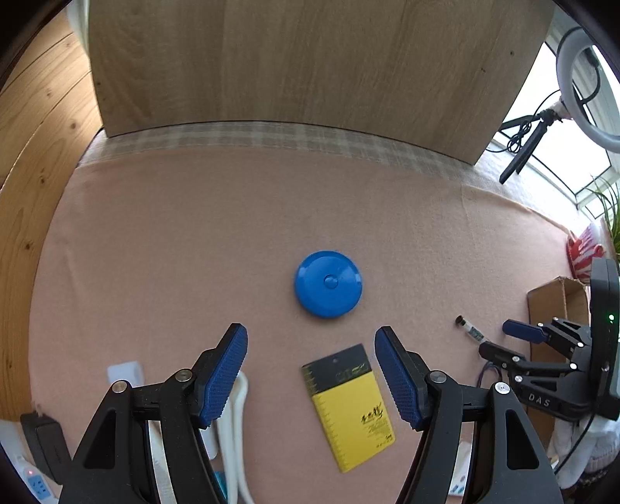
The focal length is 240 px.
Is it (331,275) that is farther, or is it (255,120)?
(255,120)

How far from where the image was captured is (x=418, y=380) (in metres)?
0.068

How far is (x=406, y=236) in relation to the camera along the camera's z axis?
0.236 m

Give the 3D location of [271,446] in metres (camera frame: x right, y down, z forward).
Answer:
(-0.031, 0.148, 0.147)

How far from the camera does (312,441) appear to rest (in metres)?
0.154

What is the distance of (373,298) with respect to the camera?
0.206 meters

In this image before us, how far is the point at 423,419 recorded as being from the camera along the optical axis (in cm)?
5.4

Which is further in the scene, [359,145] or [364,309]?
[359,145]

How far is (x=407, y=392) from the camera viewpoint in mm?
67

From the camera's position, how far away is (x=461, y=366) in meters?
0.199

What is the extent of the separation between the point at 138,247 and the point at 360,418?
0.829 feet

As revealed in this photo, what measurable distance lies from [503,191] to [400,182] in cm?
26.7

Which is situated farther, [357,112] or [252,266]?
[357,112]

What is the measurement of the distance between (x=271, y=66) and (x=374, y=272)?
0.264m

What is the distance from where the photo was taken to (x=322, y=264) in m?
0.198

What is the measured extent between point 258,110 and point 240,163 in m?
0.101

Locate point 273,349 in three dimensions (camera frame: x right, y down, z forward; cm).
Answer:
(-2.9, 6.8, 17.7)

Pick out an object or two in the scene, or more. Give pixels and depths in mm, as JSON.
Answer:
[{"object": "round blue tape measure", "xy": [328, 283], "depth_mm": 193}, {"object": "wooden panel", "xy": [310, 61], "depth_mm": 210}]
